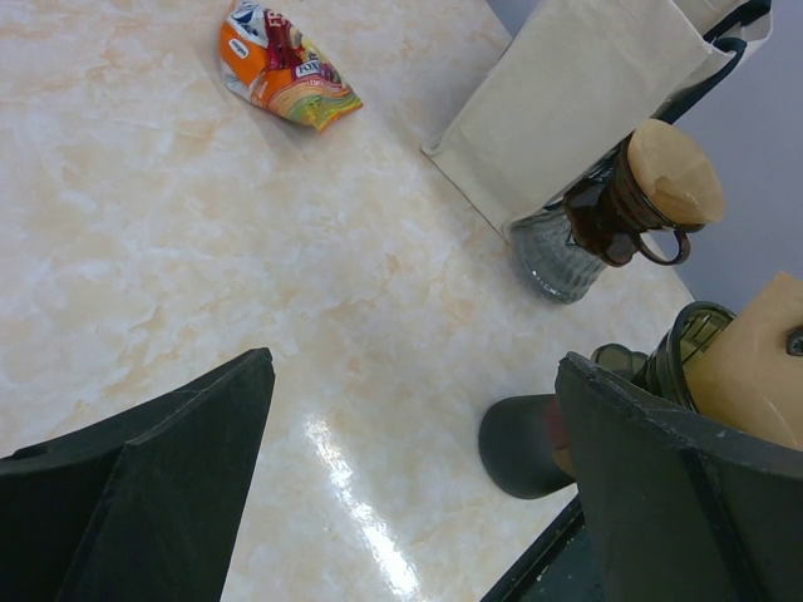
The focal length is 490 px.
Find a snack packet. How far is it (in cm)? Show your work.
Position in the image: (274, 68)
Edge pixels: (224, 21), (330, 122)
Span in pixels = sqrt((330 - 224)^2 + (122 - 21)^2) = 146 px
Real span: about 12.6 cm
Depth = focal length * real span / span in pixels = 490 * 12.6 / 146 = 42.3 cm
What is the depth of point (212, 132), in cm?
43.5
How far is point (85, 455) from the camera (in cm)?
7.1
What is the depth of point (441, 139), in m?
0.55
